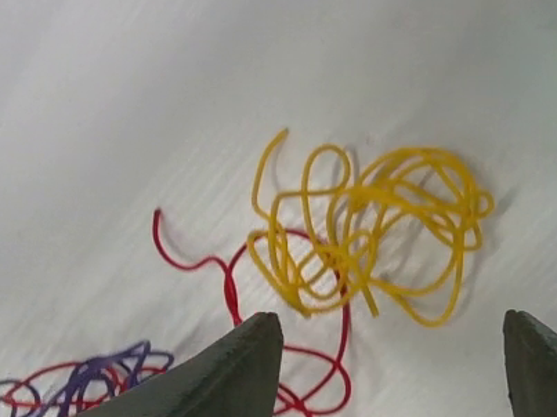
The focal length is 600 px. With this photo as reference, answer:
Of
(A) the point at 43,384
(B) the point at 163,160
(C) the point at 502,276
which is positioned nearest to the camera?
(C) the point at 502,276

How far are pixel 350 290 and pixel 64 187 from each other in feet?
0.39

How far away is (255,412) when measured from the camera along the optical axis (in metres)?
0.12

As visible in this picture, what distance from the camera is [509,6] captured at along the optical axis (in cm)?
17.6

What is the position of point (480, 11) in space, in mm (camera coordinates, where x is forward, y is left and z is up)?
(180, -62, 61)

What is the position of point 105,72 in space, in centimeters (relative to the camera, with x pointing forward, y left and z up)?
(23.7, 6.1, 4.9)

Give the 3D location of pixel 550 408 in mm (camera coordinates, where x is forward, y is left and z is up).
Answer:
(94, -47, -34)

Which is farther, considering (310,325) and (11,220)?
(11,220)

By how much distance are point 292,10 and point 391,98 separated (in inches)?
1.79

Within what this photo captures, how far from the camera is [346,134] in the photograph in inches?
7.82

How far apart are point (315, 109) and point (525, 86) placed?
68 millimetres

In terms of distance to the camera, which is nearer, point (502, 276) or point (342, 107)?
point (502, 276)

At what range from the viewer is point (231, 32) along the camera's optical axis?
0.706 ft

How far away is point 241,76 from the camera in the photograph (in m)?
0.21

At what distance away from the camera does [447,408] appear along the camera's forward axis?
0.606ft

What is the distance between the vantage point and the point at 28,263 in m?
0.25

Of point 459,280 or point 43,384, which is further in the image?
point 43,384

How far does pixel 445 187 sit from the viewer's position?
0.18 meters

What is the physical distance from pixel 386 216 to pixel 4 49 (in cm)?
16.3

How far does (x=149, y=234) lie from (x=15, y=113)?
73mm

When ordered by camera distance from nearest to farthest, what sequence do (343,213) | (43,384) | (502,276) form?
(502,276) < (343,213) < (43,384)

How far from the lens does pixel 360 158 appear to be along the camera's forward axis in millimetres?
196

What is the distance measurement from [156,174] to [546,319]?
0.14m
